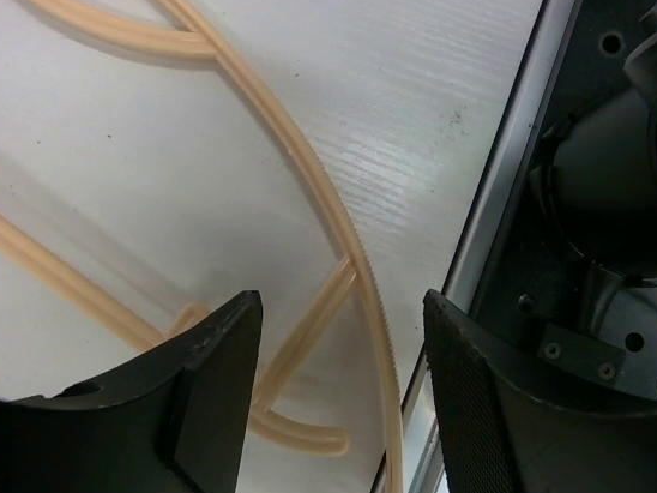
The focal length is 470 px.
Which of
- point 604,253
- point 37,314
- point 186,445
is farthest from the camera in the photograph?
point 37,314

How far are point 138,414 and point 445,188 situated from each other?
0.450 ft

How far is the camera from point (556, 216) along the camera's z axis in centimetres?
15.6

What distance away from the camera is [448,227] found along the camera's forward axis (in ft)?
0.57

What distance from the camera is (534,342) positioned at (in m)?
0.16

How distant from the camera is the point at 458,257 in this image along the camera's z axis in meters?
0.17

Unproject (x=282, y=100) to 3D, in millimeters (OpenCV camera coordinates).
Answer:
(-17, -55, 175)

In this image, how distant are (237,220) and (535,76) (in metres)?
0.12

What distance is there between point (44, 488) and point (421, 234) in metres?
0.14

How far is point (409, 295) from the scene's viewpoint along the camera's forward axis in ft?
0.56

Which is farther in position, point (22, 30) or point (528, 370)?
point (22, 30)

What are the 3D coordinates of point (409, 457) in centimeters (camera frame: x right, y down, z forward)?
(2.9, 7.6, 16.8)

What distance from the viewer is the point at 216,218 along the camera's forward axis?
171 mm

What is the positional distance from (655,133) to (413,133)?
8.2 centimetres

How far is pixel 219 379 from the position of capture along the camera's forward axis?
0.10 meters

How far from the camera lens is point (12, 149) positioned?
171 millimetres

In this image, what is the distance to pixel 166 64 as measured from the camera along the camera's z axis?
0.17 m

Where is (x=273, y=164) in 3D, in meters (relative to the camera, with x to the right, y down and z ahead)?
(-0.020, -0.030, 0.173)

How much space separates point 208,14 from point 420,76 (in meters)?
0.08

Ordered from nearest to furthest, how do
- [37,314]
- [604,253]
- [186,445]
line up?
[186,445], [604,253], [37,314]

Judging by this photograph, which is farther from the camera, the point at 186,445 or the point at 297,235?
the point at 297,235

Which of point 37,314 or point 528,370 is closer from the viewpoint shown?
point 528,370
